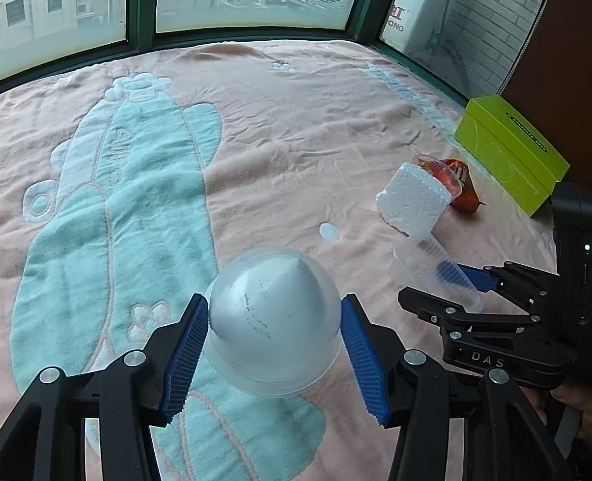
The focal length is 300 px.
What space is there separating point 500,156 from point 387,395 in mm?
501

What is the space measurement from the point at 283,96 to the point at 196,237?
0.274m

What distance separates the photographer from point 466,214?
34.5 centimetres

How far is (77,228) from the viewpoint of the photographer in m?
0.205

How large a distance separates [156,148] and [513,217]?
49.5cm

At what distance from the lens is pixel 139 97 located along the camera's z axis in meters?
0.332

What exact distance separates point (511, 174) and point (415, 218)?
0.294 metres

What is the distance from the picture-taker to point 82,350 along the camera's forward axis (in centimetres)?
15.8

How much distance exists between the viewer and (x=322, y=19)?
0.658 metres

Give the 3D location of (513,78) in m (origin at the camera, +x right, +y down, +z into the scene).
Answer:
(0.448, -0.311, 0.424)

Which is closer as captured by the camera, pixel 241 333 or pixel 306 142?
pixel 241 333

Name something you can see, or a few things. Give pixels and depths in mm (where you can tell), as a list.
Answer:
- lime green box [514,151]: 383 mm
- clear plastic dome lid [273,318]

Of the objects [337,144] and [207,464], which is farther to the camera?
[337,144]

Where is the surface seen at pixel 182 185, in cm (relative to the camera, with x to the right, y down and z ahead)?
(-10.3, -4.9, 25.8)

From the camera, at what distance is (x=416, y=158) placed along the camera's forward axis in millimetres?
382

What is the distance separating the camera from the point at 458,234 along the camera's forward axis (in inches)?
12.51

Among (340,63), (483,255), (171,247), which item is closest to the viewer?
(171,247)

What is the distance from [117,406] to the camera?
0.054 meters
